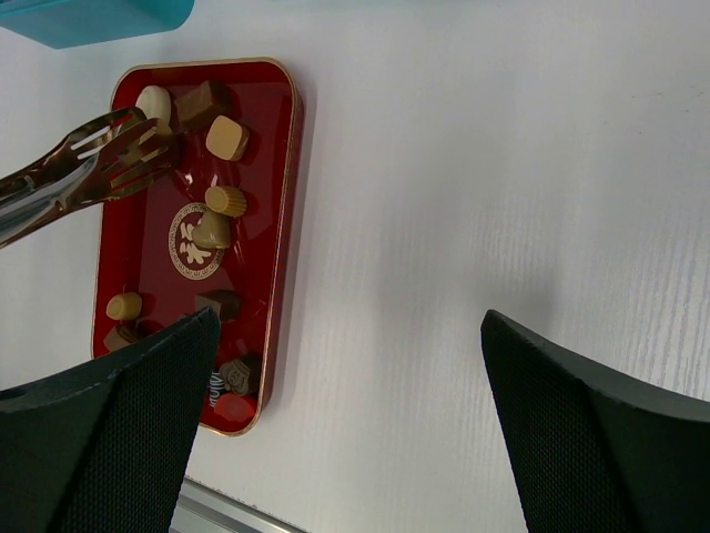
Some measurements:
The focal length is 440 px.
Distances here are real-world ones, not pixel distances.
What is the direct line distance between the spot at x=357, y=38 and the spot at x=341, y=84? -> around 2.8 cm
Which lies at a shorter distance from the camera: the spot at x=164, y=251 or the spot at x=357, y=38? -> the spot at x=357, y=38
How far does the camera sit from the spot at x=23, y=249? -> around 40.9 cm
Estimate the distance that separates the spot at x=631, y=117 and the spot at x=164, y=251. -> around 30.4 cm
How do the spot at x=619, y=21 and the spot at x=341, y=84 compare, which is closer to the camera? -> the spot at x=619, y=21
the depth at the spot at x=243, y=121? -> around 28.9 cm
